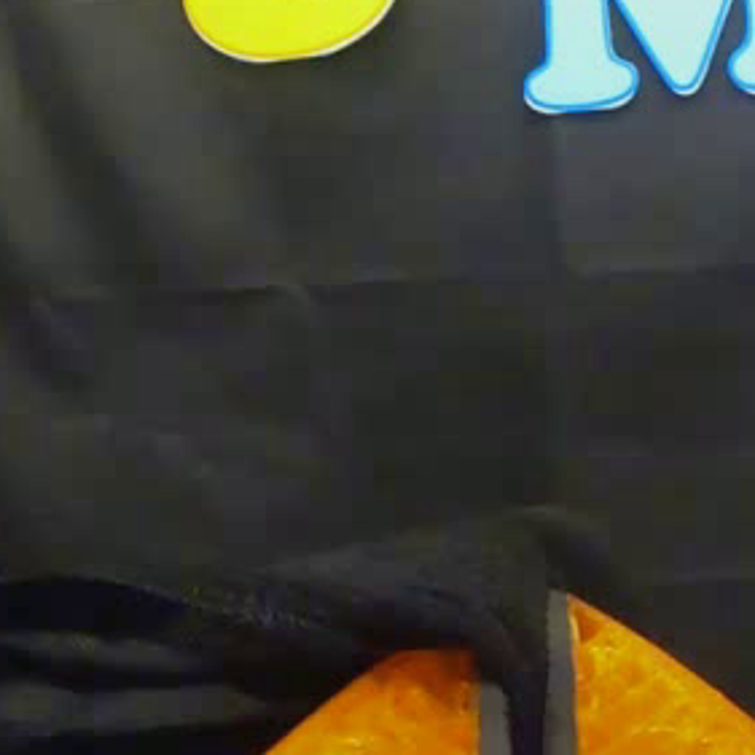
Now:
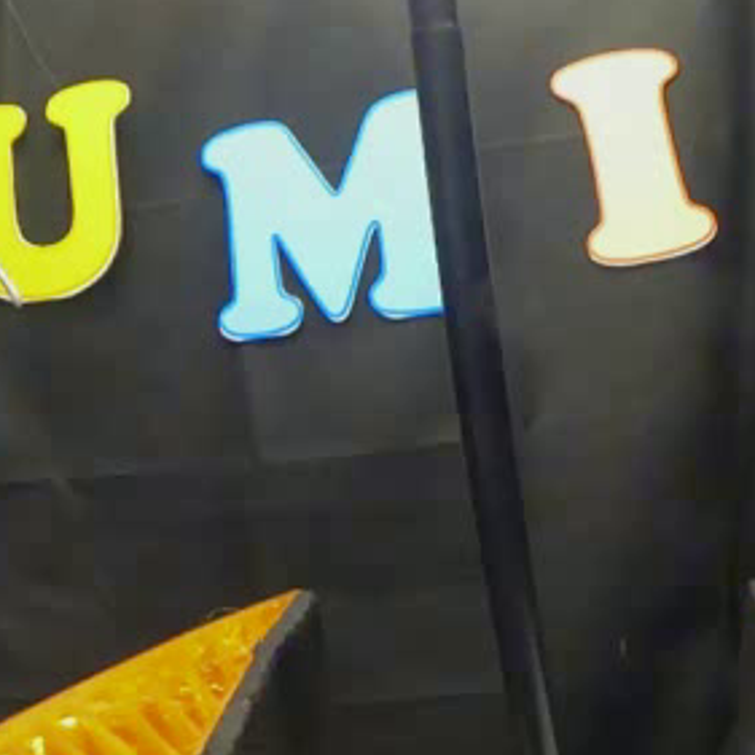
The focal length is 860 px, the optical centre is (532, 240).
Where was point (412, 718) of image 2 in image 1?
[698, 593]
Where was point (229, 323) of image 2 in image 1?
[539, 91]
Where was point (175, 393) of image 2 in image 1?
[457, 180]
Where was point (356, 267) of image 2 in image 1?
[712, 28]
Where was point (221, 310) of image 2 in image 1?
[529, 74]
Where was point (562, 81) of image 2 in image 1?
out of view
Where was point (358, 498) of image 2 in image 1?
[687, 323]
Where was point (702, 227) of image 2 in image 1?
out of view
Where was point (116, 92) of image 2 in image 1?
out of view
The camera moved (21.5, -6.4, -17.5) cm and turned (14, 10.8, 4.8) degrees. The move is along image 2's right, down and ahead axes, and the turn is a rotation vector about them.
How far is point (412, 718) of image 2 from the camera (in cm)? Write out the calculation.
In image 1: (698, 593)
Lens distortion: too large to triangulate
Depth ≈ 88.7 cm
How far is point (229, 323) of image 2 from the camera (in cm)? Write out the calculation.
In image 1: (539, 91)
Lens distortion: too large to triangulate
Depth ≈ 98.7 cm
